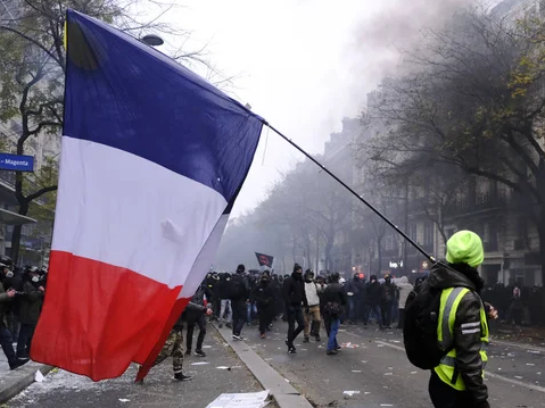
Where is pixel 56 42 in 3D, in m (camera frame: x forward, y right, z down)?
(16.13, -4.96, -3.71)

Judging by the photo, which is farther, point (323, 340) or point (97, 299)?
point (323, 340)

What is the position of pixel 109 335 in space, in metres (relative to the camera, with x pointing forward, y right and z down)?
(4.09, -0.95, 0.77)

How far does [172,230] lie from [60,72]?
16211 mm

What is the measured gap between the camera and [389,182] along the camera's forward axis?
26018 millimetres

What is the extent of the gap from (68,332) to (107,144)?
1.15m

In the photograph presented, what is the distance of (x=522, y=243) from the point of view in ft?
119

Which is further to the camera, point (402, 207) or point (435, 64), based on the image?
point (402, 207)

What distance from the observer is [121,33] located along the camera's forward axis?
176 inches

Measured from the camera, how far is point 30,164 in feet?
35.9

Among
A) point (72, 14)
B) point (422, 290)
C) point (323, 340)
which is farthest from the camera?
point (323, 340)

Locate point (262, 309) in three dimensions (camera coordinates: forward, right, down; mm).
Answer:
(17388, -254, 2650)

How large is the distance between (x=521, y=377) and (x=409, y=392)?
225cm

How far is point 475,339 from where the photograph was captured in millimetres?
3344

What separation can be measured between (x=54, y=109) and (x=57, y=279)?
1513 cm

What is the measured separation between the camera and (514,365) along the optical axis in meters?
11.2

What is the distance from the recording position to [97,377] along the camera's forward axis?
13.2ft

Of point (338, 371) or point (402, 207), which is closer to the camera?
point (338, 371)

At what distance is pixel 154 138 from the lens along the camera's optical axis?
4385 millimetres

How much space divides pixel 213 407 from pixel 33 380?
10.8 ft

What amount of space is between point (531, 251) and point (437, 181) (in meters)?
5.86

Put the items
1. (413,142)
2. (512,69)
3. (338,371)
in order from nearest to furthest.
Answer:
(338,371) → (512,69) → (413,142)

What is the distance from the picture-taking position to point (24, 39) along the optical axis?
59.1 ft
